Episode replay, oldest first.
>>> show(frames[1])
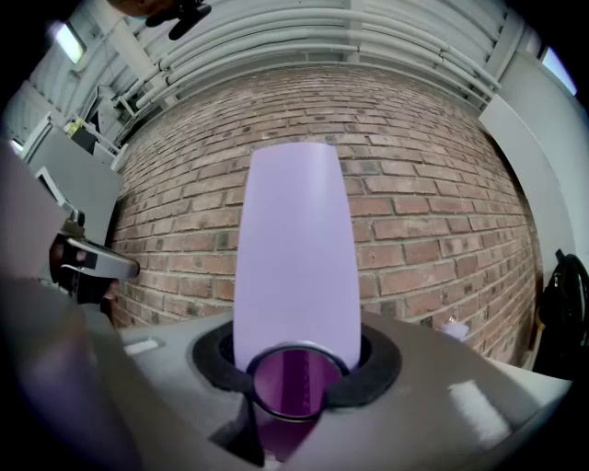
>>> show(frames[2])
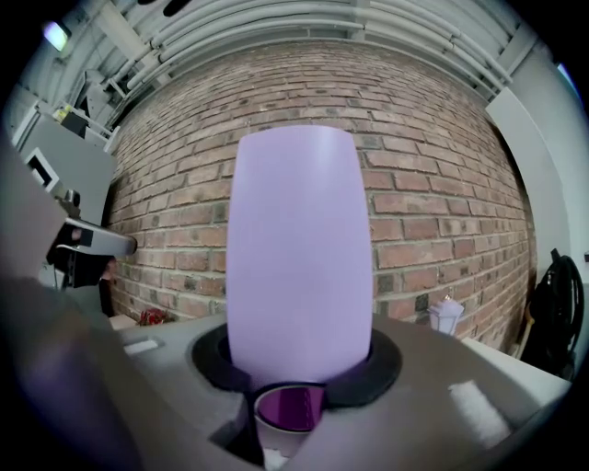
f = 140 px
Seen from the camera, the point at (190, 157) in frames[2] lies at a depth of 35 cm.
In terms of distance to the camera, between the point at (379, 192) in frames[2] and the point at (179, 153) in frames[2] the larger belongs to the point at (179, 153) in frames[2].
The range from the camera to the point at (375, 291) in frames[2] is 26 cm.
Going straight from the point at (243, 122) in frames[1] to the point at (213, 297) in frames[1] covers 62 cm.
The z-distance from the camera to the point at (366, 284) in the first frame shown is 26 cm.
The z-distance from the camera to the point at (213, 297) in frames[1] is 28 cm.
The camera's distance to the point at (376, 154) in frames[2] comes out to 29 cm.
